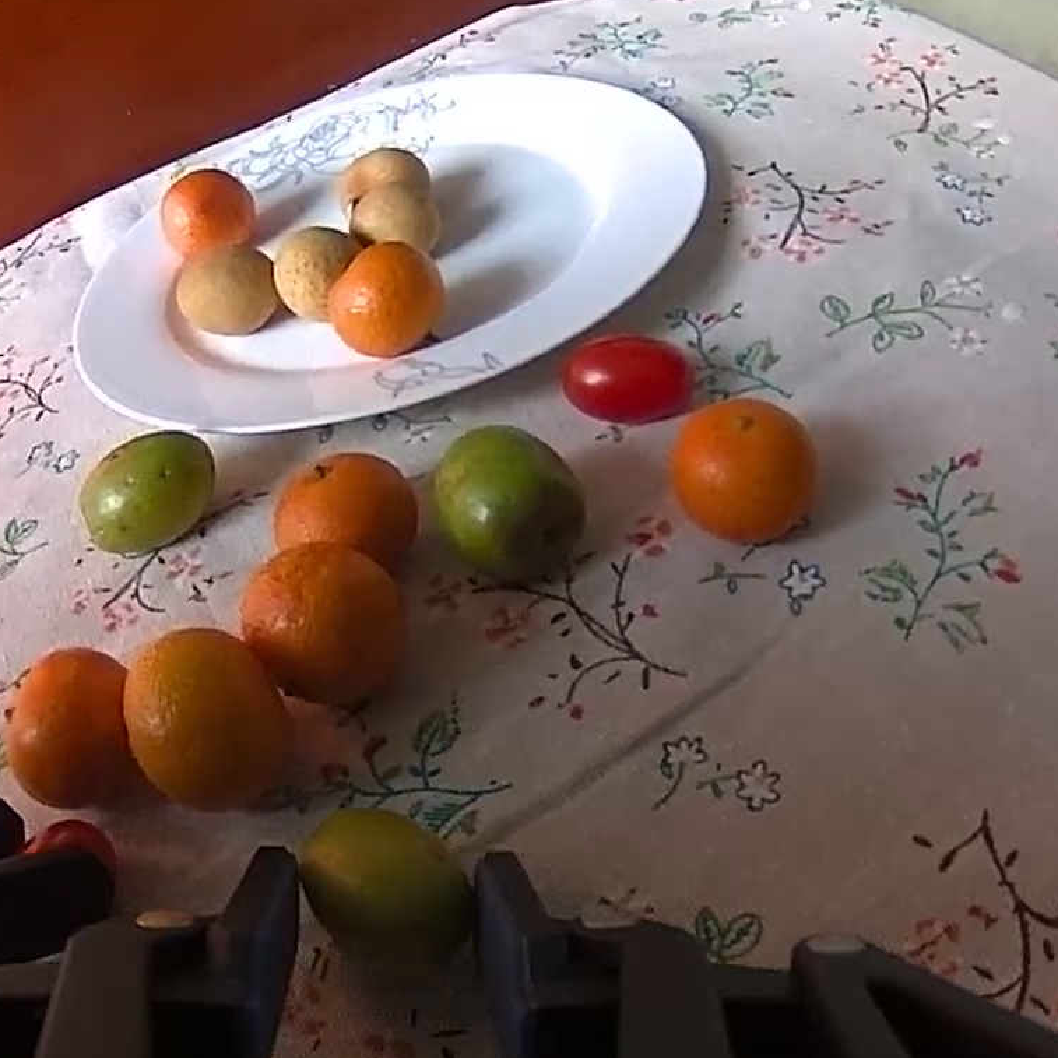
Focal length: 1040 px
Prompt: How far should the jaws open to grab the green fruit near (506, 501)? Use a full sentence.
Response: A grasp on the green fruit near (506, 501) requires a jaw opening of about 3.2 centimeters.

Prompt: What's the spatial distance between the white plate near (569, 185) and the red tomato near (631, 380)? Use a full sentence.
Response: From the white plate near (569, 185) to the red tomato near (631, 380) it is 11.4 centimeters.

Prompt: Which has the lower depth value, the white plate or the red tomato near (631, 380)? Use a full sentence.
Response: Of the white plate and the red tomato near (631, 380), the lower depth value goes to the red tomato.

